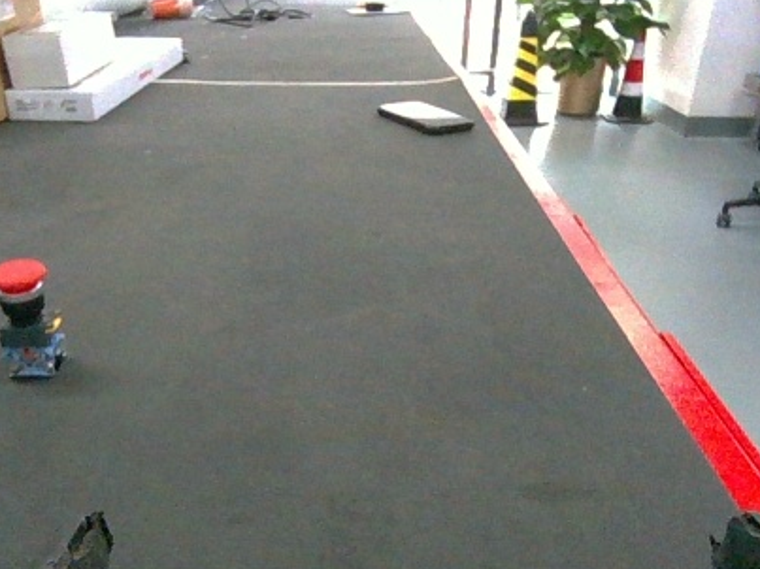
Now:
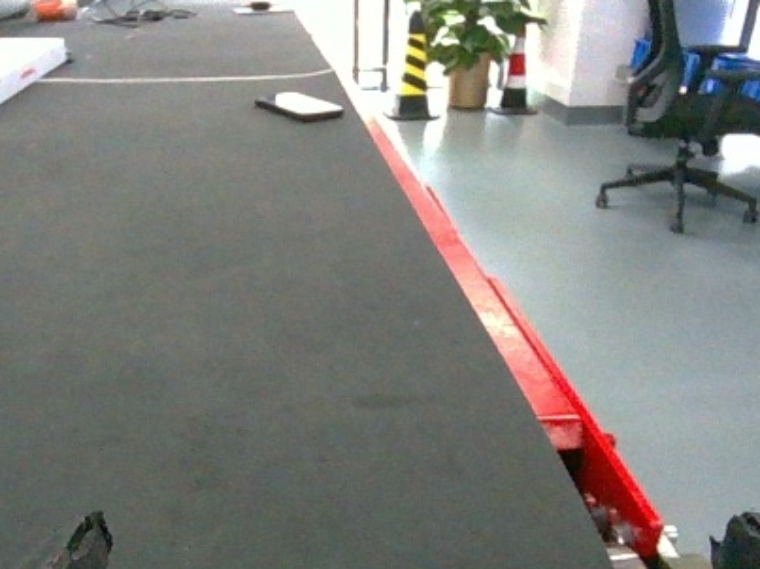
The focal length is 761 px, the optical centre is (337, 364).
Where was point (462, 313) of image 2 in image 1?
[639, 379]
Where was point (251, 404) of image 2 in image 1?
[398, 482]
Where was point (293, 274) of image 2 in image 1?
[433, 315]
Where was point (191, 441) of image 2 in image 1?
[331, 528]
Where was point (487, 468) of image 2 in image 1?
out of view
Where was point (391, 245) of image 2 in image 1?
[541, 286]
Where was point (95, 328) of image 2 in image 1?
[217, 371]
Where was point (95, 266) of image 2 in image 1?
[215, 294]
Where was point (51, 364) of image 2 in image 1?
[171, 414]
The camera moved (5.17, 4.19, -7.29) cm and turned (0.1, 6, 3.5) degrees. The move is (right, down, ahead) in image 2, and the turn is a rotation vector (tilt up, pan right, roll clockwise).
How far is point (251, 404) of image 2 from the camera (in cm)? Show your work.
In image 1: (398, 482)
Lens distortion: small
With the camera's turn undone = (398, 482) rotated by (-0.1, -6, -3.5) degrees = (325, 481)
Parallax in y = 481 - 404 = 77 px
Pixels from centre = 481 - 364 = 117 px
Depth = (focal length * move down - pixels from centre * move ahead) / parallax = (761 * 4.19 - 117 * (-7.29)) / 77 = (3188.59 - (-852.93)) / 77 = 4041.52 / 77 = 52.5 cm
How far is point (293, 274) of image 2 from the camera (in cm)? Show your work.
In image 1: (433, 315)
Lens distortion: small
With the camera's turn undone = (433, 315) rotated by (-0.1, -6, -3.5) degrees = (350, 313)
Parallax in x = 350 - 293 = 57 px
Pixels from centre = 350 - 337 = 13 px
Depth = (focal length * move right - pixels from centre * move ahead) / parallax = (761 * 5.17 - 13 * (-7.29)) / 57 = (3934.37 - (-94.77)) / 57 = 4029.14 / 57 = 70.7 cm
